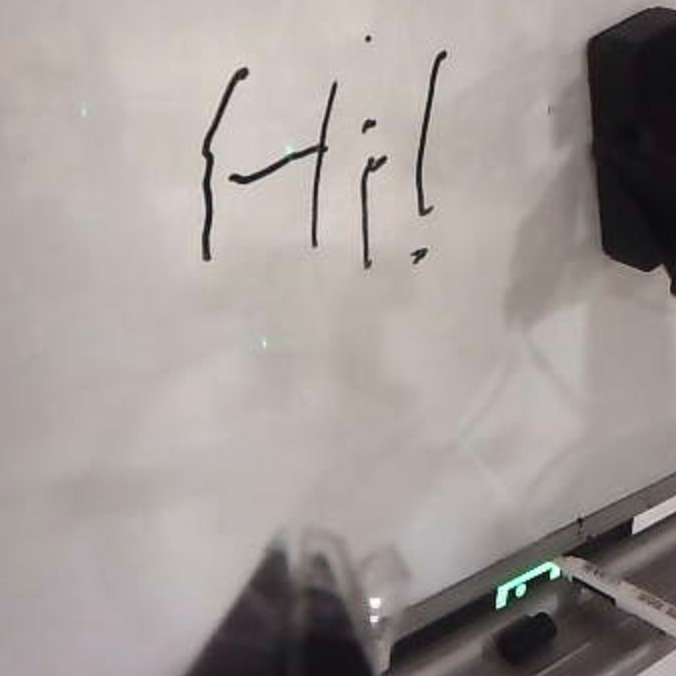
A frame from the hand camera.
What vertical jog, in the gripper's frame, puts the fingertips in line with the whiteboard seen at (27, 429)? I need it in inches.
5.7 in down.
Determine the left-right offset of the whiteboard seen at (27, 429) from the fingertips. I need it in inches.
4.6 in left.
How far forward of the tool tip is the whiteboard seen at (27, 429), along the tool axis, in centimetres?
18.1 cm.
